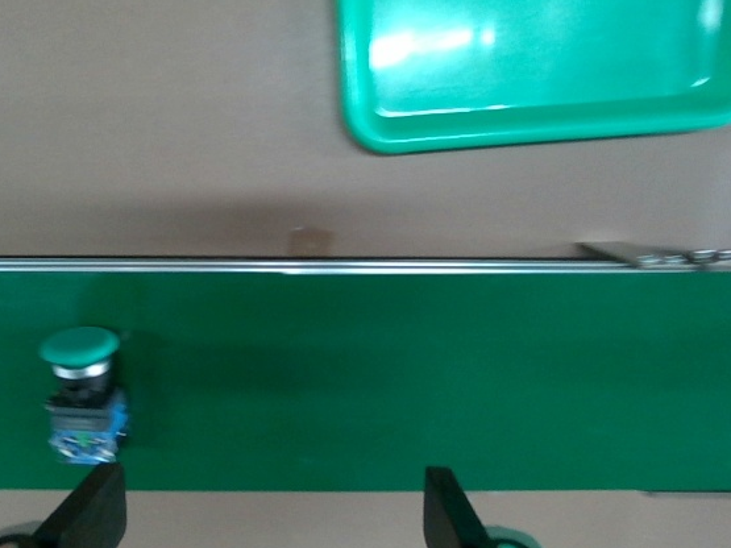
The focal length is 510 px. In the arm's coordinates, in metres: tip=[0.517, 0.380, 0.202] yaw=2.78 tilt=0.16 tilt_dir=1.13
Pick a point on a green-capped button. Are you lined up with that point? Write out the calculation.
Green-capped button: at (77, 348)
Going straight down, the gripper lands at: (294, 331)
Error right in the picture: about -0.121 m
Error up in the picture: about -0.002 m
Picture right, in the arm's axes = (cos(yaw), sin(yaw)) = (cos(2.78), sin(2.78)) = (-0.935, 0.354)
Picture up, in the arm's axes = (-sin(yaw), cos(yaw)) = (-0.354, -0.935)
Move = error right * picture right + error up * picture up = -0.121 * (-0.935, 0.354) + (-0.002) * (-0.354, -0.935) = (0.114, -0.041) m
Goal = tip + move = (0.517, 0.380) + (0.114, -0.041) = (0.631, 0.339) m
Distance to move = sqrt(0.114^2 + (-0.041)^2) = 0.121 m
Lined up (within 0.02 m)? 0.121 >= 0.02, so no
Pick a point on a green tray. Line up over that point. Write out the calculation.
Green tray: at (460, 61)
Going straight down, the gripper lands at: (294, 331)
Error right in the picture: about 0.104 m
Error up in the picture: about 0.156 m
Picture right, in the arm's axes = (cos(yaw), sin(yaw)) = (cos(2.78), sin(2.78)) = (-0.935, 0.354)
Picture up, in the arm's axes = (-sin(yaw), cos(yaw)) = (-0.354, -0.935)
Move = error right * picture right + error up * picture up = 0.104 * (-0.935, 0.354) + 0.156 * (-0.354, -0.935) = (-0.152, -0.109) m
Goal = tip + move = (0.517, 0.380) + (-0.152, -0.109) = (0.365, 0.271) m
Distance to move = sqrt((-0.152)^2 + (-0.109)^2) = 0.187 m
Lined up before moving (within 0.02 m)? 0.187 >= 0.02, so no
